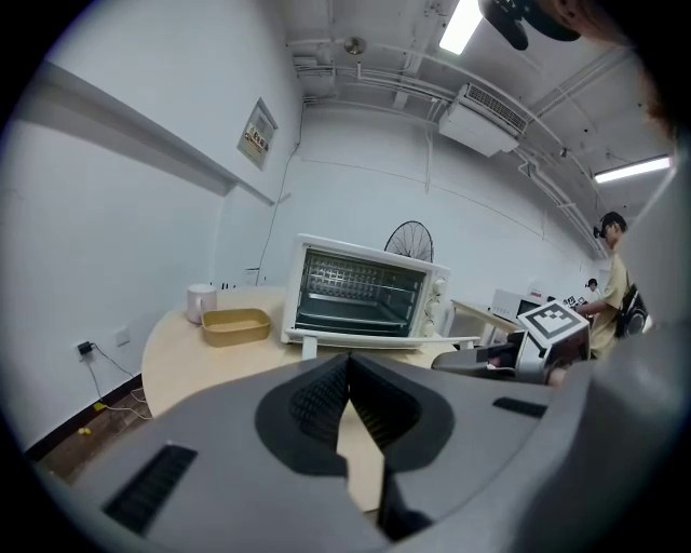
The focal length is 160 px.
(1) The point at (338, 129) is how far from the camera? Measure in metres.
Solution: The depth is 1.67m.
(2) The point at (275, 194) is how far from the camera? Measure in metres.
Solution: The depth is 1.64m.
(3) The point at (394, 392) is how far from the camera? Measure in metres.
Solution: The depth is 0.07m.
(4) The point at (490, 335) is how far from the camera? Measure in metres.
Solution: The depth is 1.90m.
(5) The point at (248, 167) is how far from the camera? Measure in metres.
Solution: The depth is 1.10m.
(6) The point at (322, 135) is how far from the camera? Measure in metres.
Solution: The depth is 1.68m.
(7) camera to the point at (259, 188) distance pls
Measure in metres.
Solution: I'd estimate 1.34m.
